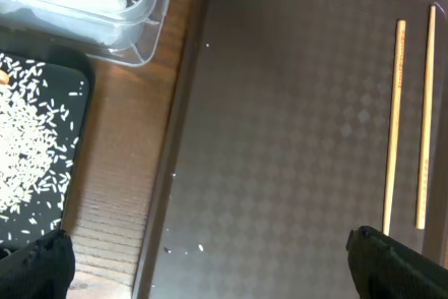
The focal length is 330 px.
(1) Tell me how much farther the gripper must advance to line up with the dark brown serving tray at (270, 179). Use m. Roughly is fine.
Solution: 0.19 m
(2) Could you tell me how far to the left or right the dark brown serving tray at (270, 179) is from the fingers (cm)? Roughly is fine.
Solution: 6 cm to the right
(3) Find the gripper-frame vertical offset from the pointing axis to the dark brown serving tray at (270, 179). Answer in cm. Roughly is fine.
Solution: 11 cm down
